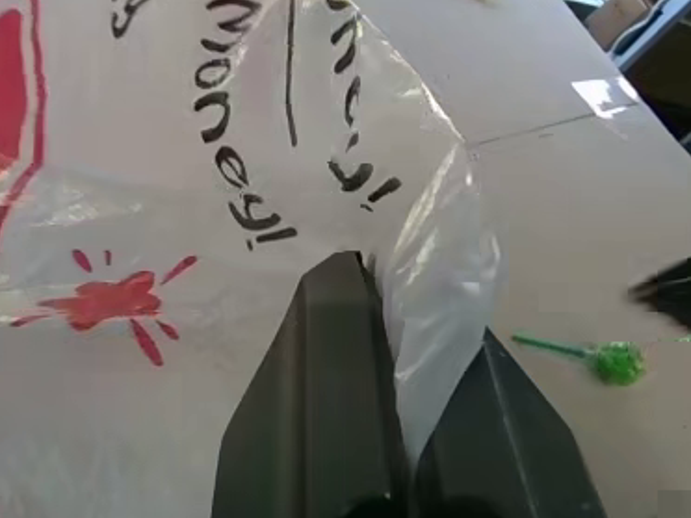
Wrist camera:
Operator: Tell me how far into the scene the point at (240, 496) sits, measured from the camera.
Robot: It's 2.4 inches away.
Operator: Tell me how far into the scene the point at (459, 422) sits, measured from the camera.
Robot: It's 2.6 inches away.
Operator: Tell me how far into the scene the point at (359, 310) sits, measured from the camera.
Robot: It's 2.9 inches away.
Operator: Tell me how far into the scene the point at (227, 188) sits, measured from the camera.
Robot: It's 4.2 inches away.
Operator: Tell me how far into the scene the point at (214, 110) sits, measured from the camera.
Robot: It's 4.1 inches away.
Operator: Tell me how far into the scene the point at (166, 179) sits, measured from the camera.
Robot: It's 4.4 inches away.
